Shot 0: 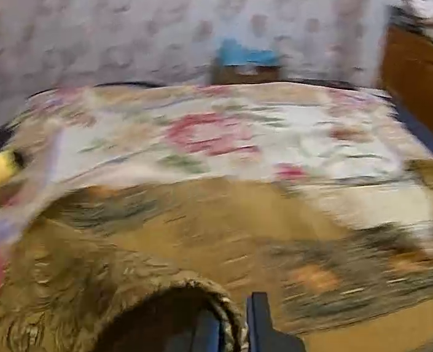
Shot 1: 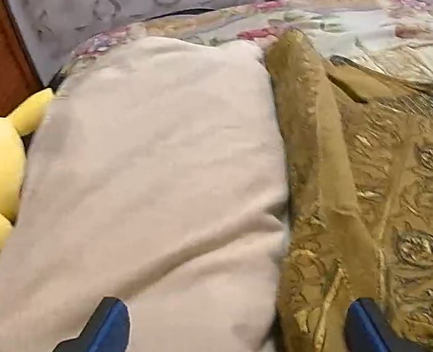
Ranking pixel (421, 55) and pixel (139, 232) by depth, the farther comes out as pixel (421, 55).
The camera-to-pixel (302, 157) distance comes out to 0.2 metres.
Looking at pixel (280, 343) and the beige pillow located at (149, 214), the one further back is the beige pillow located at (149, 214).
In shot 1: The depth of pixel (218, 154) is 0.2 metres.
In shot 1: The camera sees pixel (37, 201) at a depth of 0.2 metres.
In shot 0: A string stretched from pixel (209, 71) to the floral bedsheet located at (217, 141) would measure 1.1 metres.
